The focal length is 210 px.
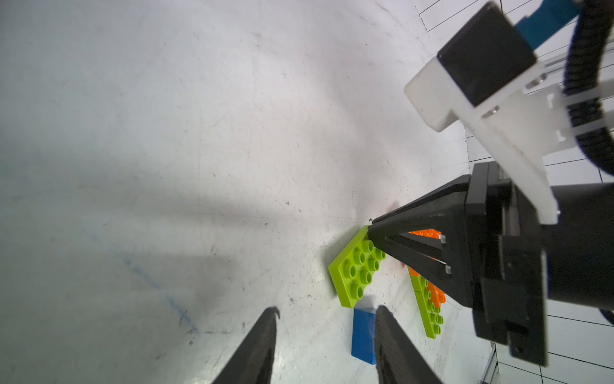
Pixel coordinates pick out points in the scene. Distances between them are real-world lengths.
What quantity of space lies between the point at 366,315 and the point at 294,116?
15.3cm

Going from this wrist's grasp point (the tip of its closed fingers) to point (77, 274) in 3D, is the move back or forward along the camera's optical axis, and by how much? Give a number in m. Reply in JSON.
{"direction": "back", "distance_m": 0.022}

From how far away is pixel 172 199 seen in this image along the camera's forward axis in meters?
0.095

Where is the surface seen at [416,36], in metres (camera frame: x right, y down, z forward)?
(0.206, -0.295, 0.436)

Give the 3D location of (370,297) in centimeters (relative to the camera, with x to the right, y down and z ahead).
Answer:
(5.2, 9.0, 19.9)

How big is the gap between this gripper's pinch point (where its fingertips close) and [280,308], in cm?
4.1

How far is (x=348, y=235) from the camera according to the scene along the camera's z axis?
18.6 cm

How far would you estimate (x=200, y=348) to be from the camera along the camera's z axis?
9.6 centimetres

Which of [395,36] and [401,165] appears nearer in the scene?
[401,165]

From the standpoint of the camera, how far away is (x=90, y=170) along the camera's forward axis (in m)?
0.078

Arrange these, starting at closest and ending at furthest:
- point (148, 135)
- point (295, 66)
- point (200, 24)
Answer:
point (148, 135) → point (200, 24) → point (295, 66)

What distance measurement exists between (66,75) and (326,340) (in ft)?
0.601

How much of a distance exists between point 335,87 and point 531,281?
182 mm

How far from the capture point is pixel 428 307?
0.862ft

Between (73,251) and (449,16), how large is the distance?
68.6 centimetres

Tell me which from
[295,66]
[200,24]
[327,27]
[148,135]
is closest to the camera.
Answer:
[148,135]

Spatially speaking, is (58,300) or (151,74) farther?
(151,74)

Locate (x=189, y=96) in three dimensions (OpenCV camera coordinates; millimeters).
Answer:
(-61, -44, 106)

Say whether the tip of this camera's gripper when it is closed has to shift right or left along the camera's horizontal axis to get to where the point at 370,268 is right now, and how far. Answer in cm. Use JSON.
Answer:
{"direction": "right", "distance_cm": 4.6}

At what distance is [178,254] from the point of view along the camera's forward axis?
9.4 centimetres

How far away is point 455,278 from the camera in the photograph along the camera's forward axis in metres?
0.131

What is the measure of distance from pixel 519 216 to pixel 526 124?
3.9cm

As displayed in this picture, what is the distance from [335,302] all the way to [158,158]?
0.143 metres

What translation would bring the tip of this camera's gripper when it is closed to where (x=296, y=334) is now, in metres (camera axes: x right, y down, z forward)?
(-0.011, 0.033, 0.040)

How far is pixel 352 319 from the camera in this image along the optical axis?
0.176 metres

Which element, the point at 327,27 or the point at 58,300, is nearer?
the point at 58,300

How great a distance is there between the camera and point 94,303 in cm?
7.5
